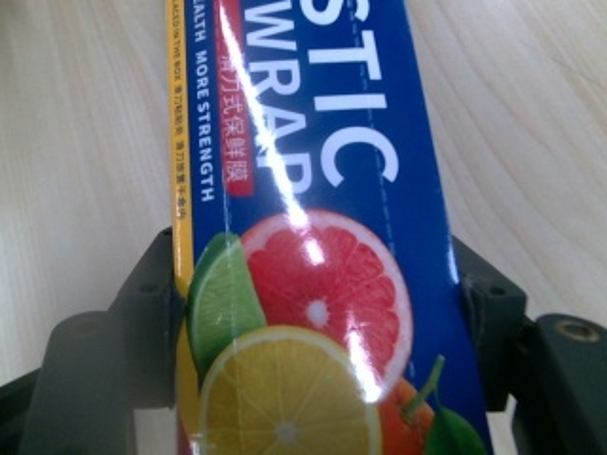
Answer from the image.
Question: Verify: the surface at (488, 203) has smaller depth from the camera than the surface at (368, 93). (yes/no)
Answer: No

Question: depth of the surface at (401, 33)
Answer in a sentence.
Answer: In camera coordinates, the surface at (401, 33) has a depth of 89mm.

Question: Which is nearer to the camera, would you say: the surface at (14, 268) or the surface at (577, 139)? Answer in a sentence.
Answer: From the camera's viewpoint, the closer of the surface at (14, 268) and the surface at (577, 139) is the surface at (14, 268).

